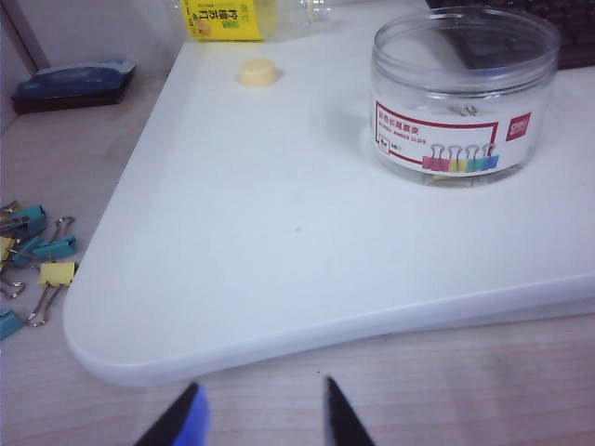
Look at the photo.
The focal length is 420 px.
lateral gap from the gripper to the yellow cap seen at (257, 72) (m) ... 0.035 left
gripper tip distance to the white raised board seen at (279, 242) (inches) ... 5.3
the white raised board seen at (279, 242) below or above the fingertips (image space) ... above
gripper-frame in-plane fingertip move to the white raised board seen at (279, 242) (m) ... 0.006 left, 0.040 down
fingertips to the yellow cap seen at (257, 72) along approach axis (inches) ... 12.8
